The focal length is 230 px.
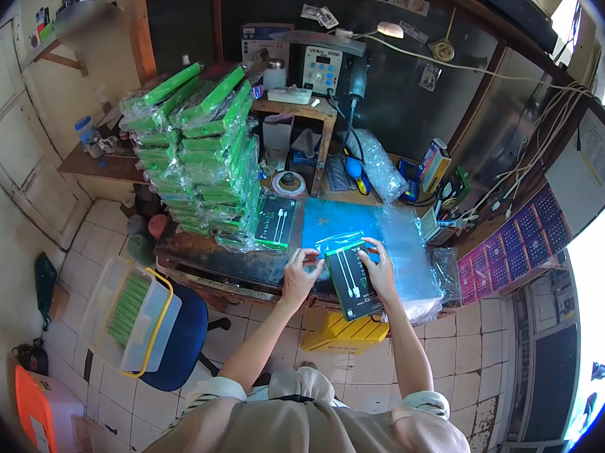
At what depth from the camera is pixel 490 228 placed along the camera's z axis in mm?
477

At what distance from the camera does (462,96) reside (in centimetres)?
54.7

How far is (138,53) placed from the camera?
27.9 centimetres

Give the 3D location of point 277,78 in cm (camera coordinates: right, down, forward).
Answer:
(-5.8, -35.1, 46.7)

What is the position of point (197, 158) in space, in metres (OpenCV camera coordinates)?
(-0.194, -0.124, 0.382)

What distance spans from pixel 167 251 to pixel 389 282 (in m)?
0.575

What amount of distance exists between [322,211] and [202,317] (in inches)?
22.75

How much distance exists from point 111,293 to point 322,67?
96.9cm

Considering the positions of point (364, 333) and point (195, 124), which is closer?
point (195, 124)

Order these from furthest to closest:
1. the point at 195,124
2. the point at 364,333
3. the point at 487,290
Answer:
the point at 364,333 > the point at 487,290 > the point at 195,124

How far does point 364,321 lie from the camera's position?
2.777 ft

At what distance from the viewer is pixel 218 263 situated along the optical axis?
57.0 centimetres

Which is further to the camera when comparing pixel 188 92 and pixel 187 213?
pixel 187 213

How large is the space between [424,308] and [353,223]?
0.326 meters

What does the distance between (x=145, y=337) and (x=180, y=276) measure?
25.8 cm

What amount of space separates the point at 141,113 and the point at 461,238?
875mm

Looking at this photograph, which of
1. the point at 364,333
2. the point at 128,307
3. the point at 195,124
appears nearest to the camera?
the point at 195,124

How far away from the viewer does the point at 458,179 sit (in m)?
0.624

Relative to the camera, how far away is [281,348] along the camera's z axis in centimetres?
116.7

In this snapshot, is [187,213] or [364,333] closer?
[187,213]

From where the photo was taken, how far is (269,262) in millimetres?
590

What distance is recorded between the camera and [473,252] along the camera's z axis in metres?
0.539

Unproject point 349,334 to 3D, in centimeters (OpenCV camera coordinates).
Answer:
(18.3, 42.0, 82.2)
